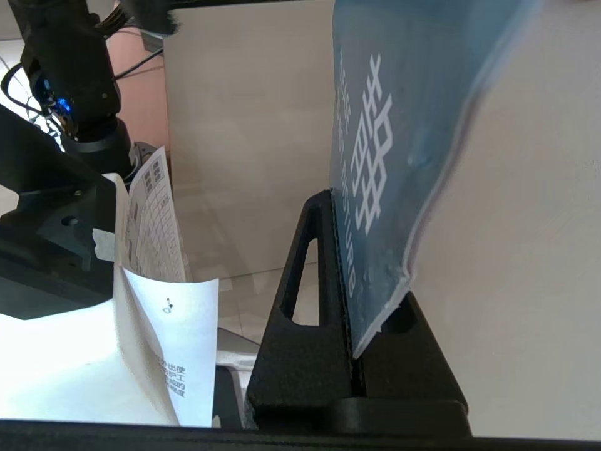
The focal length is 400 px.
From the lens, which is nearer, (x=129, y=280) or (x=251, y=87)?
(x=129, y=280)

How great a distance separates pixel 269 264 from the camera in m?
1.17

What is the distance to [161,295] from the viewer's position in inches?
9.14

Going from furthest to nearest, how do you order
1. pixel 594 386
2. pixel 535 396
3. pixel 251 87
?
pixel 251 87 > pixel 535 396 > pixel 594 386

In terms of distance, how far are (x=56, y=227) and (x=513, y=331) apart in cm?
52.3

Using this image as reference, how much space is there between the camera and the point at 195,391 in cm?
26.8

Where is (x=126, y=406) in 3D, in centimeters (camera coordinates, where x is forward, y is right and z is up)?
(24.1, -10.5, -10.9)

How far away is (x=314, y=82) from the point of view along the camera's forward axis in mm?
801

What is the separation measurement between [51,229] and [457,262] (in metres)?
0.53

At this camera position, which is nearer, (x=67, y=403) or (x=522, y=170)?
(x=67, y=403)

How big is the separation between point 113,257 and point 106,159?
1.181ft

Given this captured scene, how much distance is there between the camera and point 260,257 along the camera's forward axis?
114.0 centimetres

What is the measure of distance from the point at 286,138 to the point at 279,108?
78 millimetres

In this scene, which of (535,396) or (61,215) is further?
(535,396)

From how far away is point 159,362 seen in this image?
262 mm

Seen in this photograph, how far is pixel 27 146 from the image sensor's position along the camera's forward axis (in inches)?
8.64

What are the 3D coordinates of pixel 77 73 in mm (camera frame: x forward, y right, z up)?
(443, -248, 169)

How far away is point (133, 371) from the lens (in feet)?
0.73

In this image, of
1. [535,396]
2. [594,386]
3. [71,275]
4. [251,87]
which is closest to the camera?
[71,275]

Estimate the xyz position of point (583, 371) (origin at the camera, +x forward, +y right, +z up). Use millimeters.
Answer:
(428, 301, -155)

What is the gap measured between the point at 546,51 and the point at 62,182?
16.63 inches

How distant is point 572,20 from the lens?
350 millimetres

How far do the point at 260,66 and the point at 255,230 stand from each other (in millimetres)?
438
